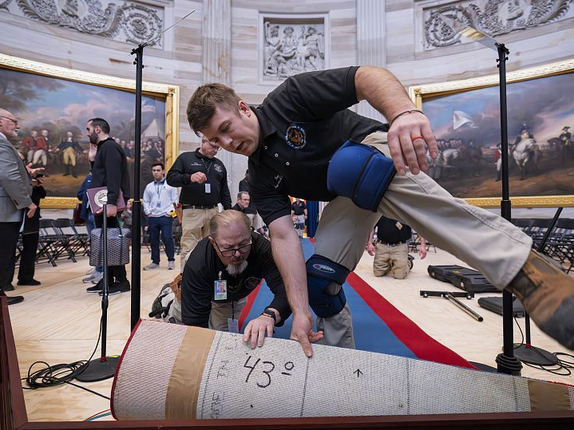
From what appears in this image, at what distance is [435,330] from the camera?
2.38 metres

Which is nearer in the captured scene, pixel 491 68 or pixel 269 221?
pixel 269 221

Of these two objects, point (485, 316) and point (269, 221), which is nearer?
point (269, 221)

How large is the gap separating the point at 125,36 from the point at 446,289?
30.9 feet

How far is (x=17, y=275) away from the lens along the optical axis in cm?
496

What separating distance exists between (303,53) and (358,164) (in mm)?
10390

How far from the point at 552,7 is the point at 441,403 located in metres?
10.3

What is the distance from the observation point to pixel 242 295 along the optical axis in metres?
2.11

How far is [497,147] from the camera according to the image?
8.50m

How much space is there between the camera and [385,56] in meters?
9.69

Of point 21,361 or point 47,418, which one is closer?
point 47,418

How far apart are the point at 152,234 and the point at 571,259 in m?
5.87

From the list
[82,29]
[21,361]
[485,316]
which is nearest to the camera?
[21,361]

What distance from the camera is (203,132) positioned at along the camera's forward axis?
138 cm

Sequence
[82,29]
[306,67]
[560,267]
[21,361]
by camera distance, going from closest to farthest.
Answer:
[560,267] → [21,361] → [82,29] → [306,67]

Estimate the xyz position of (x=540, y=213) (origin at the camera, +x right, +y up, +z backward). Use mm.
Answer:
(5688, 36, -7943)

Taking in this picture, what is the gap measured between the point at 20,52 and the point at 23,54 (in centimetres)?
6

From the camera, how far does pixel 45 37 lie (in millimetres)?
7918

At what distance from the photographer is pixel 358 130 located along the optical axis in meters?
1.33

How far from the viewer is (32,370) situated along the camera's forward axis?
72.3 inches

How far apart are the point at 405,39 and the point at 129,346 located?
10.7 metres

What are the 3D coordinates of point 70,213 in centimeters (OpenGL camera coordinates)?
(-482, 4, -799)

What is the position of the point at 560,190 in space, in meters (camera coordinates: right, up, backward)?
(6.01, 0.54, -7.78)
